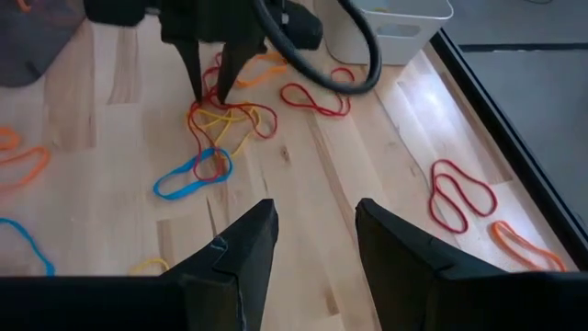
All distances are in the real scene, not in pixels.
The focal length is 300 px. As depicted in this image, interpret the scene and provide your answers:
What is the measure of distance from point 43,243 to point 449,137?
420mm

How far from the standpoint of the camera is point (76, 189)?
0.250 metres

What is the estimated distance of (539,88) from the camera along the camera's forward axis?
192.2 centimetres

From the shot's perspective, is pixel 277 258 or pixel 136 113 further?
pixel 136 113

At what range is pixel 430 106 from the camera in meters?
0.385

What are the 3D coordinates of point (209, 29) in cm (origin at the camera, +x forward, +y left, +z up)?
(20.4, 5.6, 9.1)

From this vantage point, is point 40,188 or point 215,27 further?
point 40,188

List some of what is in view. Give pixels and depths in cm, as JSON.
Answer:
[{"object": "white basket", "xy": [395, 22], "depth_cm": 33.2}]

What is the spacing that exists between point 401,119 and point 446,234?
14.3 centimetres

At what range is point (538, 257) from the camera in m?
0.310

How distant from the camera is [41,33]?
27.5 centimetres

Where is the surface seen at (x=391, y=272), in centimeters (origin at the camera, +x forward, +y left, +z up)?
(7.8, -2.6, -2.9)

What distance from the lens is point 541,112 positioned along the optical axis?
181.2 cm

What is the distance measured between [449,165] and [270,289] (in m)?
0.246

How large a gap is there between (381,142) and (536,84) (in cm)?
225.5

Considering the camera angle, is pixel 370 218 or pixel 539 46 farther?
pixel 539 46

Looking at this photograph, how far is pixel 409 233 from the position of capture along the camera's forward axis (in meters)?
0.077

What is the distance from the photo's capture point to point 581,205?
1510mm
